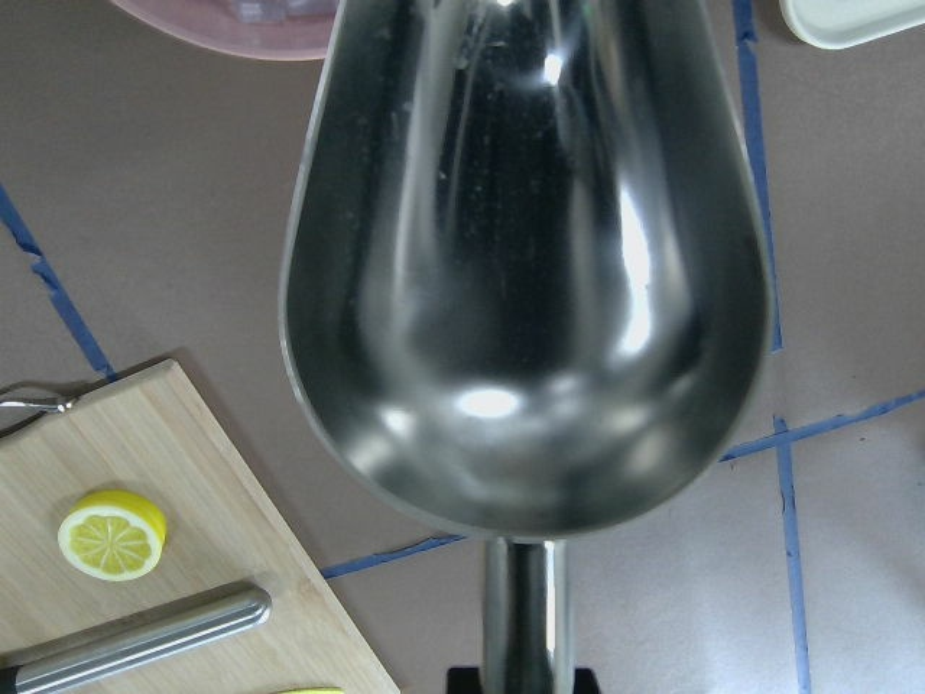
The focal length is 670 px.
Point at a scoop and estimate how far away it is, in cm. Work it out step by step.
Position in the image: (525, 302)
Edges: (284, 347), (765, 347)
Span in the image = 765 - 284 = 481 px
Real span ~ 9.9 cm
Depth = focal length * real span / span in the image = 670 * 9.9 / 481 = 13.8 cm
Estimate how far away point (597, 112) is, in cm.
15.5
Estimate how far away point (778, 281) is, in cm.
41.2
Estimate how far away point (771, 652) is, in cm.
56.1
